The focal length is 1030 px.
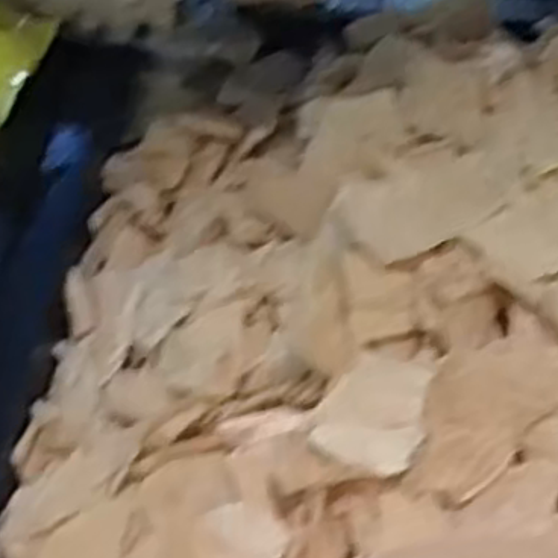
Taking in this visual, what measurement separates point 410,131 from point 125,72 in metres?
0.280

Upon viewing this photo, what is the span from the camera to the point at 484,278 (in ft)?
1.599

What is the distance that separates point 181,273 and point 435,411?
7.93 inches

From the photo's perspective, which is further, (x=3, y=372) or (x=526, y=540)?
(x=3, y=372)

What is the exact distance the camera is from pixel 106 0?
0.723 m

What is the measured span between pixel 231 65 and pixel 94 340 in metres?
0.276

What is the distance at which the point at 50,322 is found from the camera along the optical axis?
62.7 cm

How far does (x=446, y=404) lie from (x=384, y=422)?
34 millimetres

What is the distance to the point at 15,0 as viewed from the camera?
0.721 meters

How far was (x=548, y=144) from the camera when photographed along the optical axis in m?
0.559

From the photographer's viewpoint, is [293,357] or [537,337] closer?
[537,337]

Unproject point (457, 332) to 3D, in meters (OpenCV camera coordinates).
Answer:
(0.086, 0.026, 0.492)

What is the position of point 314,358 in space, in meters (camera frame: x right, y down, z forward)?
(0.018, 0.040, 0.513)

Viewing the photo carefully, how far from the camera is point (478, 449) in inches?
17.92

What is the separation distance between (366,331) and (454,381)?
0.174 ft

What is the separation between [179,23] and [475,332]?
0.357 metres

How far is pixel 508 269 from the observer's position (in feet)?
1.585

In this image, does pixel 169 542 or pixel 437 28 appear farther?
pixel 437 28

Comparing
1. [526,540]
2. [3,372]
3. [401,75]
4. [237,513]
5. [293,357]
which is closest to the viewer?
[526,540]

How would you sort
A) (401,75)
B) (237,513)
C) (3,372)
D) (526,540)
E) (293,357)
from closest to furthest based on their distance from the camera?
(526,540) < (237,513) < (293,357) < (3,372) < (401,75)

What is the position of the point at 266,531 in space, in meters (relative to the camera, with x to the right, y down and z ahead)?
(-0.006, 0.112, 0.451)

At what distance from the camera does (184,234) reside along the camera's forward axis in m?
0.633

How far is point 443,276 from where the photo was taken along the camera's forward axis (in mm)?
495
